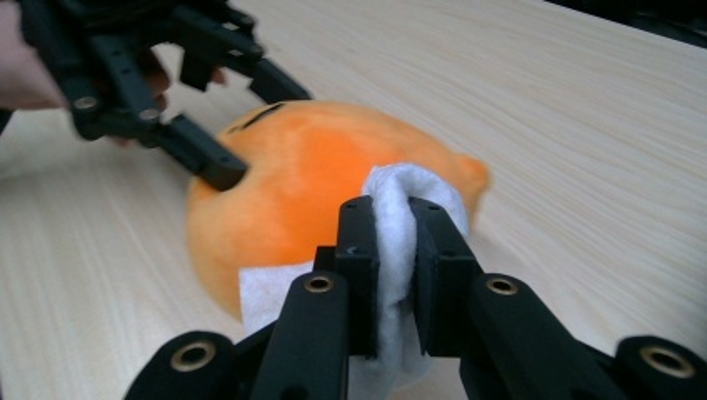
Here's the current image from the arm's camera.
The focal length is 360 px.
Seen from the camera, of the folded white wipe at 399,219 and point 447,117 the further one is point 447,117.
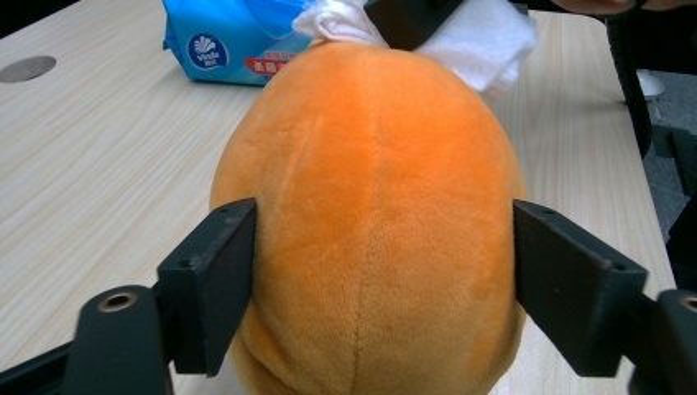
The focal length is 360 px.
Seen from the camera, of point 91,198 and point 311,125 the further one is point 91,198.
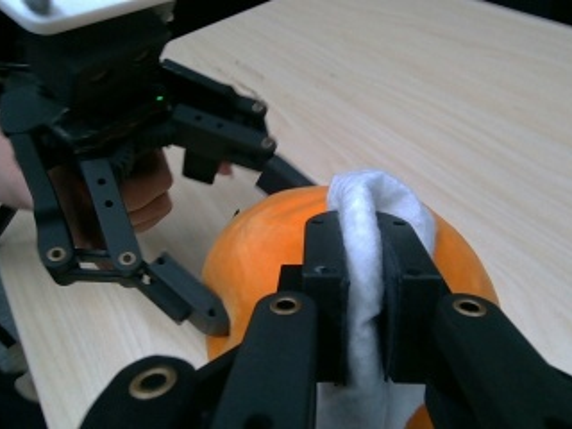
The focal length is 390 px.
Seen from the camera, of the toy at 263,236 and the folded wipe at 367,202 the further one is the toy.
